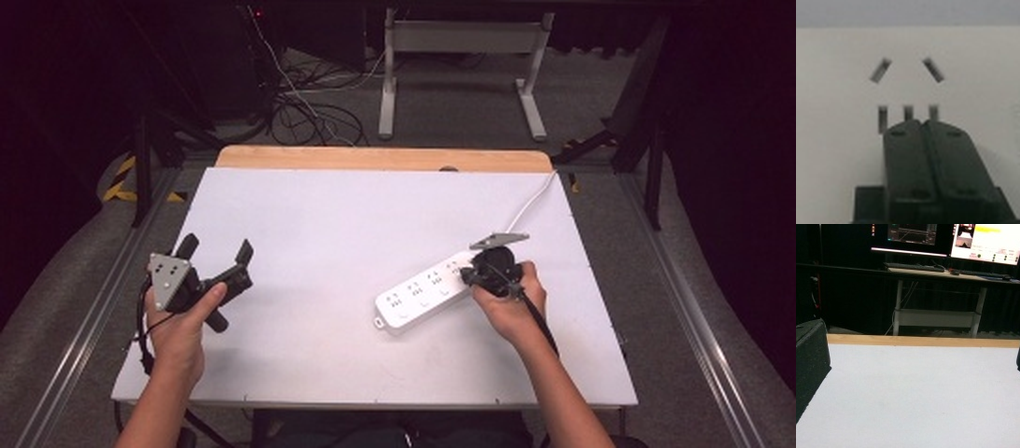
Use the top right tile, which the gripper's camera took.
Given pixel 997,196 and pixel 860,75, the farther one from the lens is pixel 860,75.
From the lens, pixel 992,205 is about 2.9 in away.
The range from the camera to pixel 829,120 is 4.7 in.
